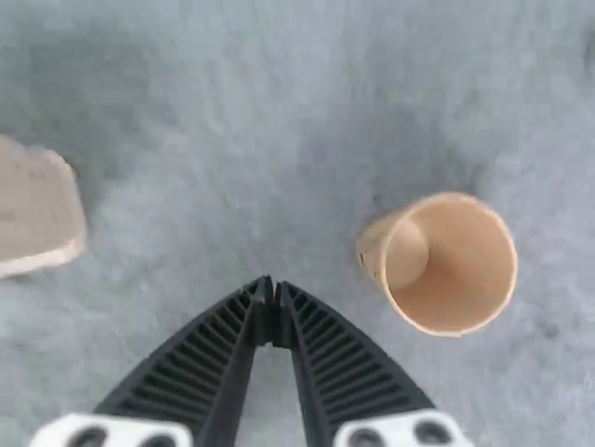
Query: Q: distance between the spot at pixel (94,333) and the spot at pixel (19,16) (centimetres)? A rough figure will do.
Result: 21
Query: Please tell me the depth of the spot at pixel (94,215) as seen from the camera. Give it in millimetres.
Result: 272
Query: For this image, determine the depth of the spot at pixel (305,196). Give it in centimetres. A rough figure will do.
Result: 29
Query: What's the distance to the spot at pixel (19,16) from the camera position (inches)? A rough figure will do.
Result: 11
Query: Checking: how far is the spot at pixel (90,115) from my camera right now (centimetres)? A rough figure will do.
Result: 27
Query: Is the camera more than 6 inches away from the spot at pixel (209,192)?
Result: Yep
